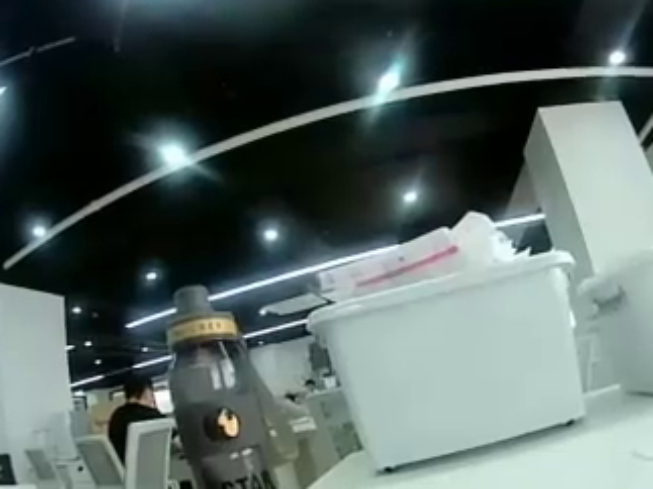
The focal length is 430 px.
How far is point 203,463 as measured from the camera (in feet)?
0.937

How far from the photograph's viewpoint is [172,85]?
9.047 feet

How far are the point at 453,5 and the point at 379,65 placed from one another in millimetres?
697

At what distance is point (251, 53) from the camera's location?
104.16 inches

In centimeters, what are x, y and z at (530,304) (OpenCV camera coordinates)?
(30.6, 8.6, 58.6)

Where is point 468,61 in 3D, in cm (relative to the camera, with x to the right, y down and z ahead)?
(91.9, -136.4, 279.2)

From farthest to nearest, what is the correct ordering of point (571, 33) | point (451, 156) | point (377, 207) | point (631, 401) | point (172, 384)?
1. point (377, 207)
2. point (451, 156)
3. point (571, 33)
4. point (631, 401)
5. point (172, 384)

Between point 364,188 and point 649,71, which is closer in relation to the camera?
point 649,71

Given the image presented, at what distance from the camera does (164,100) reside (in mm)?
2861

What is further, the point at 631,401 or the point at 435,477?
the point at 631,401

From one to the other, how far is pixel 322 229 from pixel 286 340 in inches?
80.73

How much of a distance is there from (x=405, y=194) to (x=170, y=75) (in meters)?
2.767

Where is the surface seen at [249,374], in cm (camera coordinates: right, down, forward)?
(-6.9, 10.5, 34.6)

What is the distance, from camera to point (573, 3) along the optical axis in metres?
2.149

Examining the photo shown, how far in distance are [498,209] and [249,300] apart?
11.477 ft

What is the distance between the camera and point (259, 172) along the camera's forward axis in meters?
3.853

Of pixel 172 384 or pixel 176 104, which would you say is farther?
pixel 176 104

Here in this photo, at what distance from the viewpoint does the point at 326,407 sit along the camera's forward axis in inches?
54.43

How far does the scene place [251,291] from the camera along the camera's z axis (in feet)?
18.564

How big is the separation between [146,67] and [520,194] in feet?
13.376

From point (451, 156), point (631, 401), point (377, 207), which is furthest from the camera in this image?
point (377, 207)

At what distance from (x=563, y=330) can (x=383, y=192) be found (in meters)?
3.918

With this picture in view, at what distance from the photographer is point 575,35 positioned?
2.408 meters
